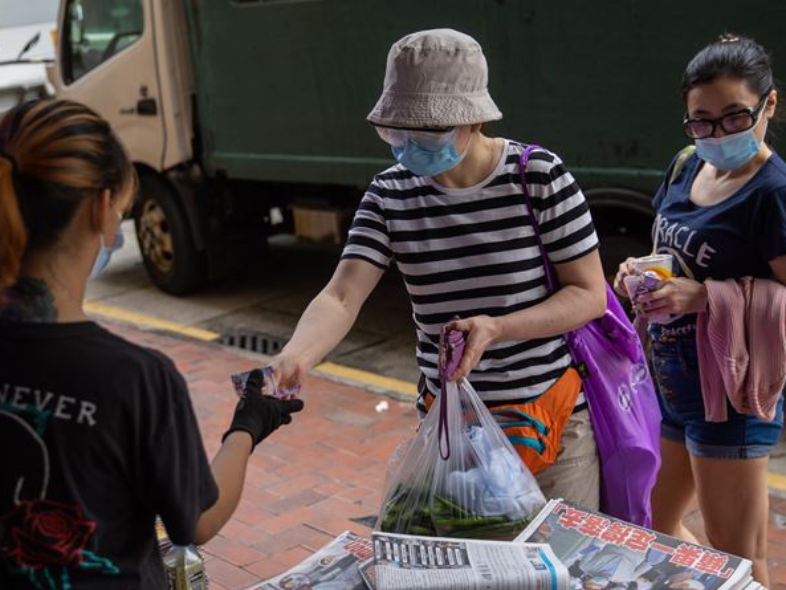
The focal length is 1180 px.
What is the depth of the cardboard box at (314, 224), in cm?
777.7
